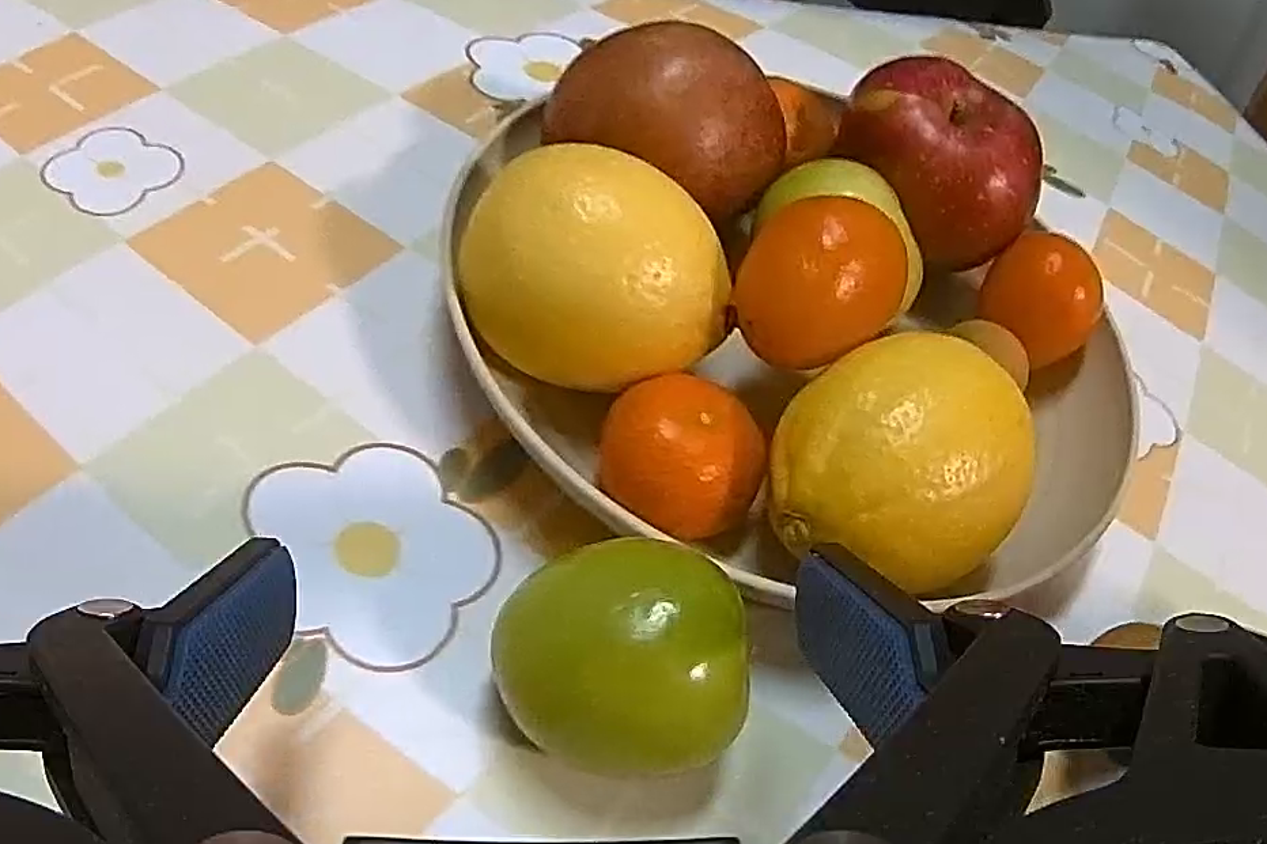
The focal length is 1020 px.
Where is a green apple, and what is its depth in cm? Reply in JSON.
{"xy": [620, 647], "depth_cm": 16.3}
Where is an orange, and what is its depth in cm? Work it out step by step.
Position in the image: (681, 464)
Edges: (605, 415), (758, 492)
Apparent span = √((758 − 605)² + (492 − 415)²) = 171 px
Real span ≈ 3.6 cm
Depth = focal length × real span / apparent span = 1020 × 3.6 / 171 = 21.5 cm
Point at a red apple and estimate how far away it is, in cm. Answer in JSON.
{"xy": [930, 125], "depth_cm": 26.7}
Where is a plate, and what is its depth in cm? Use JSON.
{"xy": [1081, 402], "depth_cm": 26.1}
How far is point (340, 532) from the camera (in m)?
0.215
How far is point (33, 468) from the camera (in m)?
0.210
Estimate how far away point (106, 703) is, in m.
0.080
